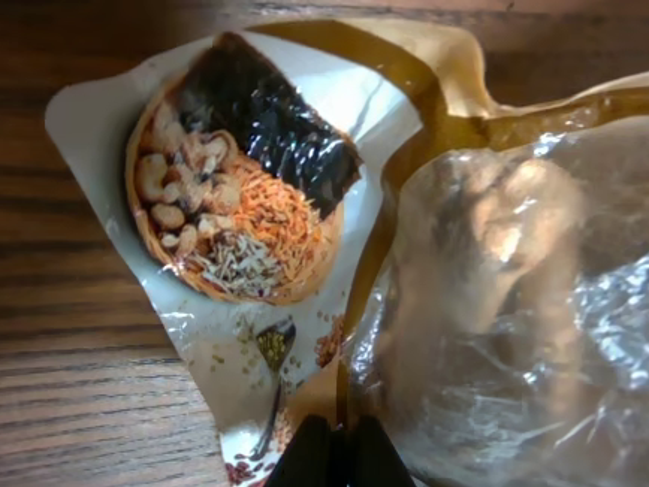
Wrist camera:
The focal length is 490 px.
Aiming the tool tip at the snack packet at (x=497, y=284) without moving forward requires 3.8 cm right and 2.1 cm up.
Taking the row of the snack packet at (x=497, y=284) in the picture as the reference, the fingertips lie below it.
